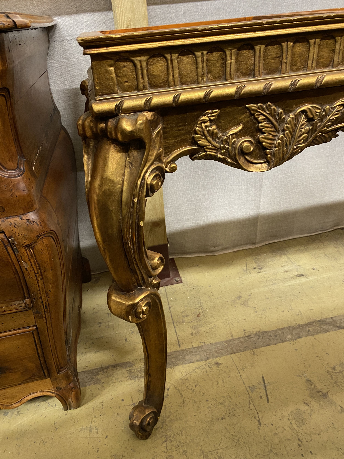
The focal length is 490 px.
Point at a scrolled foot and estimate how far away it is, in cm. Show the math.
Position in the image: (142, 420)
Endpoints: (141, 439), (142, 401)
Size in pixels = √((142 - 141)² + (439 - 401)²) = 38 px
Actual size ≈ 7.5 cm
Distance from the camera = focal length · actual size / size in pixels = 490 · 7.5 / 38 = 96.7 cm
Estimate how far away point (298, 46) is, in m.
0.700
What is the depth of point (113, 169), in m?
0.709
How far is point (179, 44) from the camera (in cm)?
65.4
